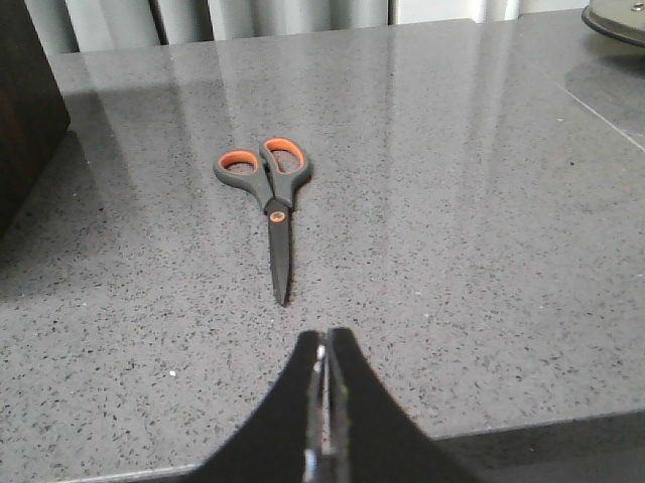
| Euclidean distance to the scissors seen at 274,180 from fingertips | 11.2 inches |
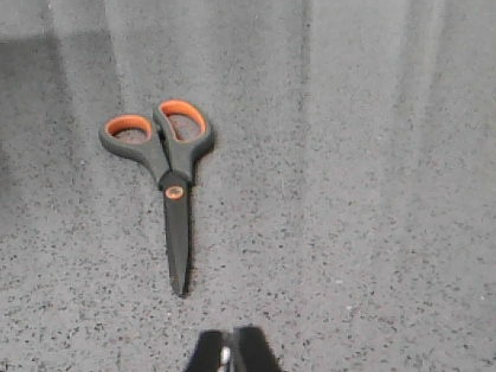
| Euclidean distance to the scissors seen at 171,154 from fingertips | 11.0 inches |
